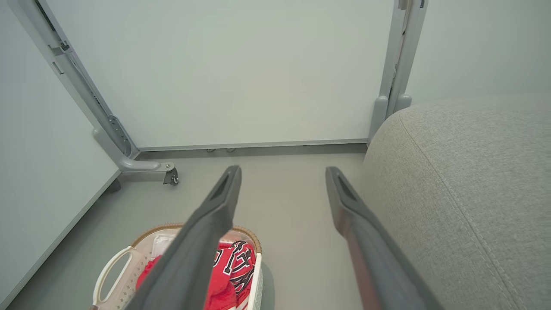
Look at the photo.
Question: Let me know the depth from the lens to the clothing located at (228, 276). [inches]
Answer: 13.6 inches

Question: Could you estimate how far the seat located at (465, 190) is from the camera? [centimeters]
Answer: 24.0 centimeters

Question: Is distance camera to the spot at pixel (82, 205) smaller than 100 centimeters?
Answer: yes

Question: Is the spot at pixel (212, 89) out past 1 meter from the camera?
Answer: no

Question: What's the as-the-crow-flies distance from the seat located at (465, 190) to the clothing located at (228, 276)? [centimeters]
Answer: 35.5 centimeters

